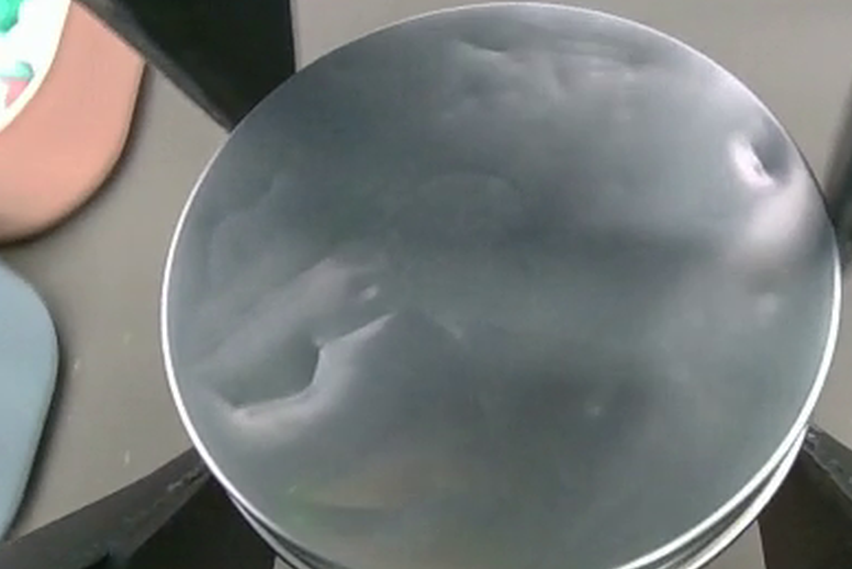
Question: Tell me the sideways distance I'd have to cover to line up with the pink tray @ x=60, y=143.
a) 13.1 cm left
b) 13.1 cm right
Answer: a

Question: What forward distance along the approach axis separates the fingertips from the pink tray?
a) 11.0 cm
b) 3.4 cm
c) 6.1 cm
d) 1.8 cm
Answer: a

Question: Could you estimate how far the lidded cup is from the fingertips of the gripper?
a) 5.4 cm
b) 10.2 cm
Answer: a

